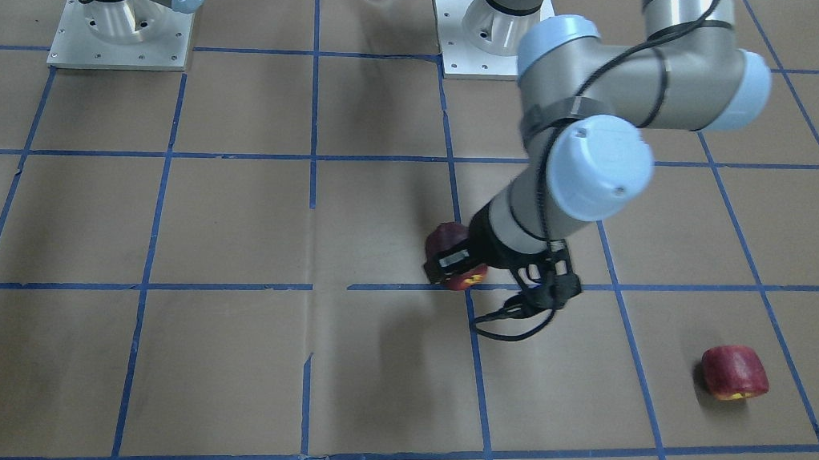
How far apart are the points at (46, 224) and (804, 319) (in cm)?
119.6
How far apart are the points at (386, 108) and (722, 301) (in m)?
0.634
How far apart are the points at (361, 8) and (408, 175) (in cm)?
41.2
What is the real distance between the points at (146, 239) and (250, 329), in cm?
22.7
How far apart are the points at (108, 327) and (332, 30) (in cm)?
69.1
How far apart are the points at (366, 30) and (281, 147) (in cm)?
33.1
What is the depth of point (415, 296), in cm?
85.1
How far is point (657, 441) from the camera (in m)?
0.766
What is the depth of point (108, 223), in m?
0.889
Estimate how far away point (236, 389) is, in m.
0.772
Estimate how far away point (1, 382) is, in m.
0.760
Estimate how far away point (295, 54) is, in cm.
109.0
